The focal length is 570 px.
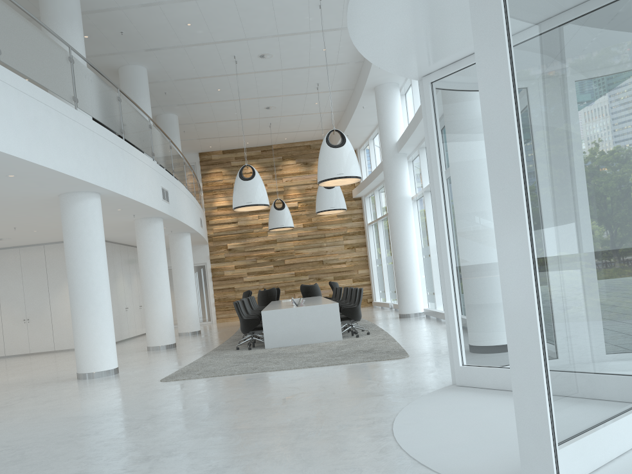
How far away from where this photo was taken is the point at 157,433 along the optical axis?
4950mm

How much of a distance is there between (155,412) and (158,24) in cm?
863

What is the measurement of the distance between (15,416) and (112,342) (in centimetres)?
300

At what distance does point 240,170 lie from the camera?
536 inches

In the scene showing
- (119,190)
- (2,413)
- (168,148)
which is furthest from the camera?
(168,148)

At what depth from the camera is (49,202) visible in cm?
1012

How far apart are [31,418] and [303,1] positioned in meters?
8.99

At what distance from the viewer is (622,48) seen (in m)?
2.45

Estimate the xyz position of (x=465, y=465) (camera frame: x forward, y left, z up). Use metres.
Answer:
(3.33, -0.89, -1.36)

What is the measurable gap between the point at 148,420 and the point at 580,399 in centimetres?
431

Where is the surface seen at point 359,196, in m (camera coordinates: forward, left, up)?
(22.23, -1.69, 1.55)

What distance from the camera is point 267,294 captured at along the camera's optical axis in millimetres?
17874

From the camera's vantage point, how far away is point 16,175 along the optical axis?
312 inches

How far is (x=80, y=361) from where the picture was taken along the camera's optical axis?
928 cm

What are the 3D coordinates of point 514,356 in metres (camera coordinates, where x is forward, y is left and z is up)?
(2.74, -0.96, -0.58)

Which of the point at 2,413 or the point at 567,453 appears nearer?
the point at 567,453

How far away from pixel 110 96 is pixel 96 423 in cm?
663

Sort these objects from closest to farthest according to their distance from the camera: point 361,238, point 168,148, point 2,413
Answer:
point 2,413 → point 168,148 → point 361,238

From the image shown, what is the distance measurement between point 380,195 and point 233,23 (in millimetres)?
9725

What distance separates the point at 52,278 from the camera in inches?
629

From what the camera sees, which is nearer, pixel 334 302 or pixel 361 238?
pixel 334 302

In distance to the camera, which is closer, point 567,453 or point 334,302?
point 567,453

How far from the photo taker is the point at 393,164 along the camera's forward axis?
15.0 metres
